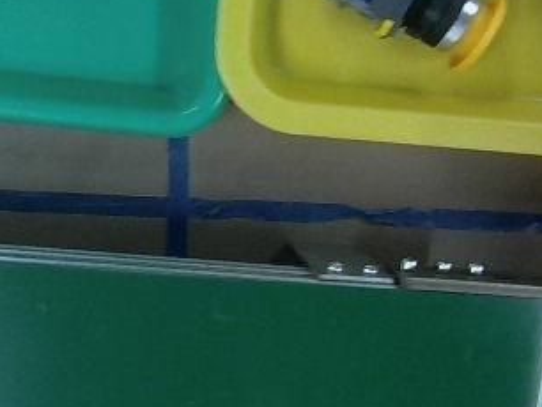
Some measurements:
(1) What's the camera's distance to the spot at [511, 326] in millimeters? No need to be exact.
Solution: Roughly 343mm from the viewpoint.
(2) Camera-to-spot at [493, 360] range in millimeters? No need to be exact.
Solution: It's 345mm away.
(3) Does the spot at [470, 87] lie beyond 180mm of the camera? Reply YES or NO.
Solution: YES
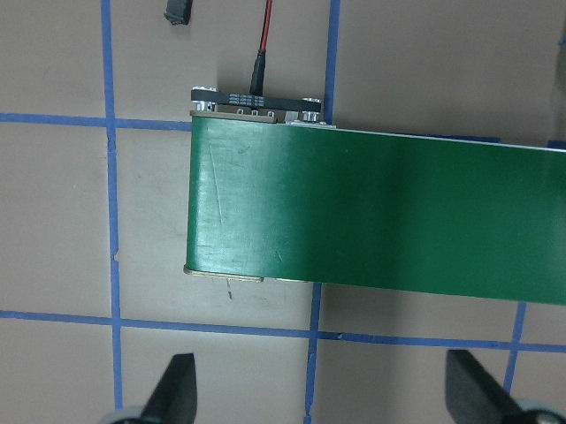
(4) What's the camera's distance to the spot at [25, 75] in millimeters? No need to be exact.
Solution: Roughly 446mm from the viewpoint.
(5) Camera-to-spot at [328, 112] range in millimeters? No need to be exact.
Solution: It's 443mm away.
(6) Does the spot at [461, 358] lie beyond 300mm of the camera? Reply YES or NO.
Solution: NO
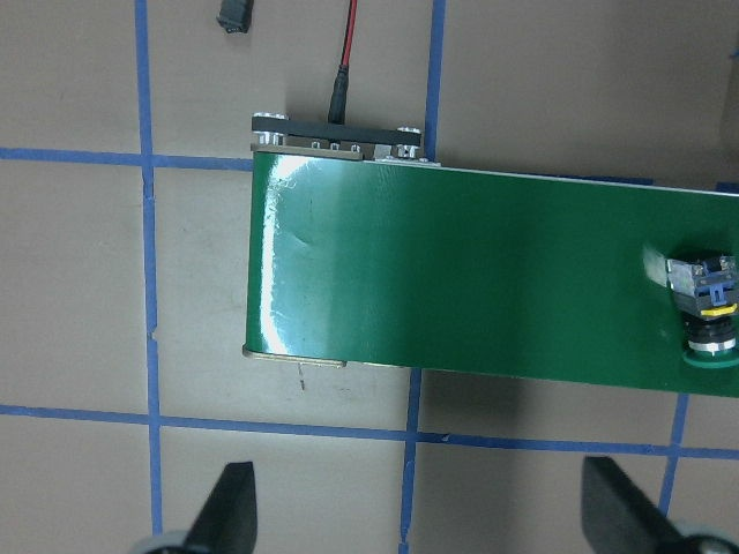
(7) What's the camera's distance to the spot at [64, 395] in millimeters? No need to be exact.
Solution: Roughly 501mm from the viewpoint.
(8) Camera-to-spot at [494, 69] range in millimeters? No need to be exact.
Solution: It's 432mm away.
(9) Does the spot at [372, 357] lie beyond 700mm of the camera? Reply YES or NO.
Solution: NO
